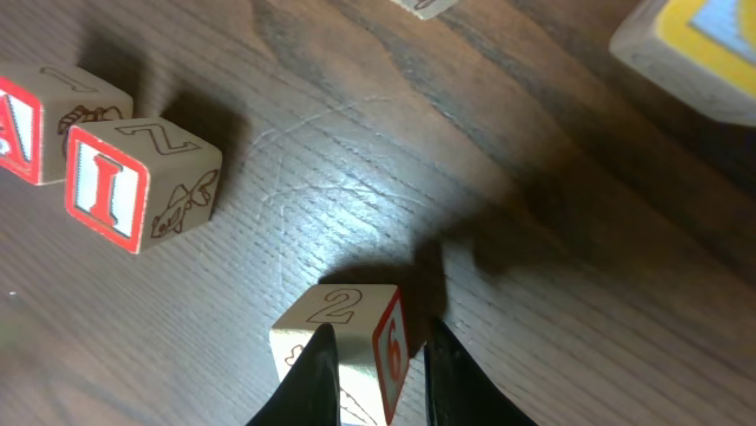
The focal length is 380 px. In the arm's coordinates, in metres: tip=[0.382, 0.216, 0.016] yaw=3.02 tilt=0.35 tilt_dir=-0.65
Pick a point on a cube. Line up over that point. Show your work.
Cube: at (360, 308)
Going straight down, the gripper lands at: (375, 348)
Offset right in the picture ≈ -0.007 m
Offset up in the picture ≈ 0.003 m
Picture right, in the arm's axes = (cos(yaw), sin(yaw)) = (cos(3.02), sin(3.02)) = (-0.993, 0.121)
Picture up, in the arm's axes = (-sin(yaw), cos(yaw)) = (-0.121, -0.993)
Move = offset right × picture right + offset up × picture up = -0.007 × (-0.993, 0.121) + 0.003 × (-0.121, -0.993) = (0.007, -0.004) m
Target = tip + move = (0.382, 0.216) + (0.007, -0.004) = (0.389, 0.212) m
Distance to move = √(0.007² + (-0.004)²) = 0.008 m
Lined up before moving (within 0.02 m)? 0.008 < 0.02, so yes
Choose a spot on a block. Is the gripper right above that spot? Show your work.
Block: at (143, 166)
Going straight down, the gripper lands at: (375, 348)
Offset right in the picture ≈ -0.065 m
Offset up in the picture ≈ 0.043 m
Picture right, in the arm's axes = (cos(yaw), sin(yaw)) = (cos(3.02), sin(3.02)) = (-0.993, 0.121)
Picture up, in the arm's axes = (-sin(yaw), cos(yaw)) = (-0.121, -0.993)
Move = offset right × picture right + offset up × picture up = -0.065 × (-0.993, 0.121) + 0.043 × (-0.121, -0.993) = (0.059, -0.051) m
Target = tip + move = (0.382, 0.216) + (0.059, -0.051) = (0.441, 0.165) m
Distance to move = √(0.059² + (-0.051)²) = 0.078 m
Lined up (within 0.02 m)? 0.078 ≥ 0.02, so no
